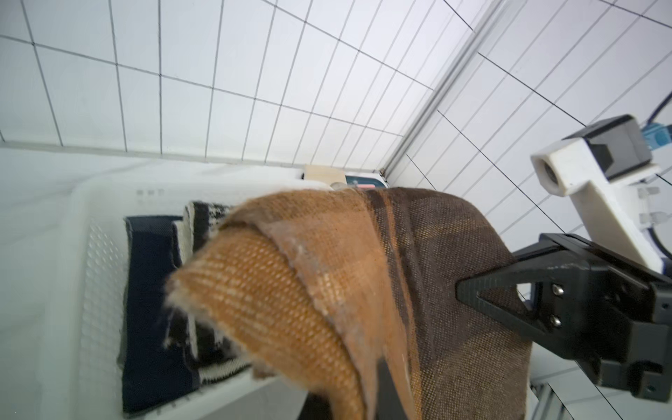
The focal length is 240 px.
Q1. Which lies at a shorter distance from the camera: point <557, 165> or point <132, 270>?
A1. Point <557, 165>.

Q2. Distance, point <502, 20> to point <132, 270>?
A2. 35.2 inches.

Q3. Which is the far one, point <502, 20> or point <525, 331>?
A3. Point <502, 20>.

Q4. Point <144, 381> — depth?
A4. 9.7 inches.

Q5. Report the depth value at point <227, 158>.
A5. 21.7 inches.

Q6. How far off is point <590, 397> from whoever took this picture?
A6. 20.3 inches.

